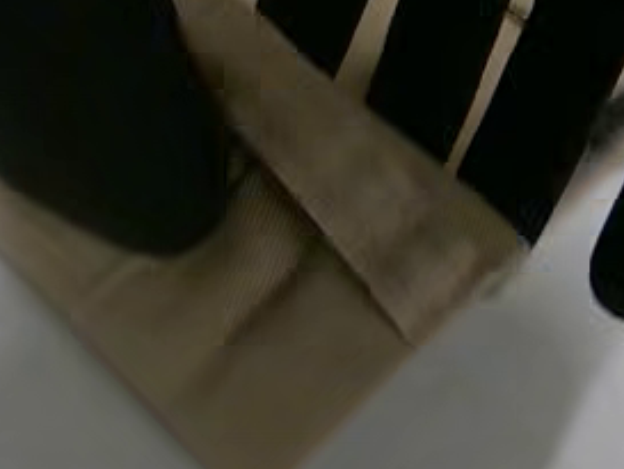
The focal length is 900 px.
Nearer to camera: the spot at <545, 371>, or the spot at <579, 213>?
the spot at <545, 371>
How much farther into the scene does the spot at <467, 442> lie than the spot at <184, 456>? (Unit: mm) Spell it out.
twenty-one millimetres
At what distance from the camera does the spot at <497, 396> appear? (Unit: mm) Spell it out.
one hundred fifty-eight millimetres
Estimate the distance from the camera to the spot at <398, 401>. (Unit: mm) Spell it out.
one hundred forty-seven millimetres
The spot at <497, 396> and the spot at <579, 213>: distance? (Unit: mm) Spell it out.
sixty millimetres
